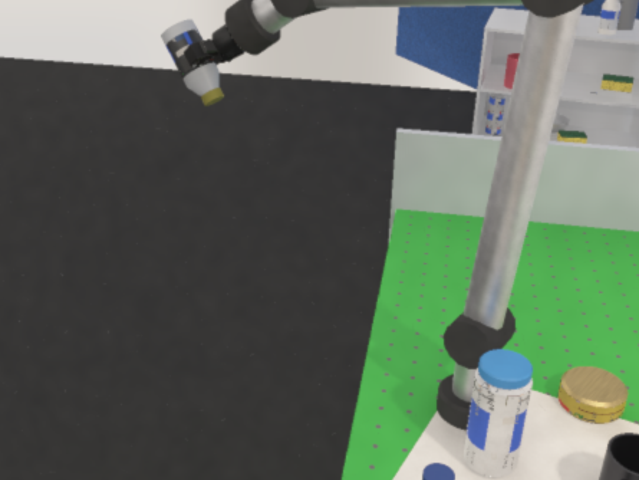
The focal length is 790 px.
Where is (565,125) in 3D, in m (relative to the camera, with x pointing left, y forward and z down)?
(-0.836, 2.681, -0.388)

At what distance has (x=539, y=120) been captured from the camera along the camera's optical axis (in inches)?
31.83

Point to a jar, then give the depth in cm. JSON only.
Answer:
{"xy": [497, 413], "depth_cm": 87.9}

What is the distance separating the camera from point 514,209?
86.1cm

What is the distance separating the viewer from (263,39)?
1021 millimetres

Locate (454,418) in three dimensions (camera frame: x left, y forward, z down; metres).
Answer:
(-0.171, 0.996, 0.227)

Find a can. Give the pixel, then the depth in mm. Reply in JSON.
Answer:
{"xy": [592, 394], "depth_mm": 1016}

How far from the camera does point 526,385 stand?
2.873 feet

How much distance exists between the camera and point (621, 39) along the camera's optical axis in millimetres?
2328

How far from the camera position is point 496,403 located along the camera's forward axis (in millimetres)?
874

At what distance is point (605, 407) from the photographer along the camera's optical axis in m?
1.00

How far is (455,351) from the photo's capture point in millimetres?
964
